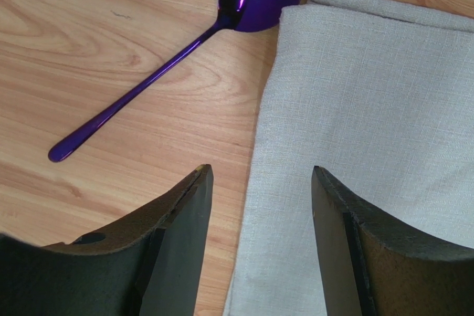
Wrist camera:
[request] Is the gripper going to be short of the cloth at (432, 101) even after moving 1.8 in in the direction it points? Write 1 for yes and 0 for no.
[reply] 1
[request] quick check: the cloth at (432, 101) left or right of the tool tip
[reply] right
